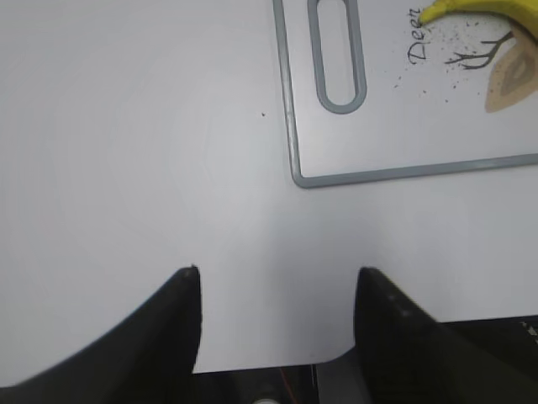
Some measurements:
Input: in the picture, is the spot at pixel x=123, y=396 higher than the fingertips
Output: no
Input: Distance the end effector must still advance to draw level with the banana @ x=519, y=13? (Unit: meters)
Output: 0.244 m
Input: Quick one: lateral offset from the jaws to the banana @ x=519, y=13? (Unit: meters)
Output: right 0.186 m
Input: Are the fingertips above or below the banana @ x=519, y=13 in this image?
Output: below
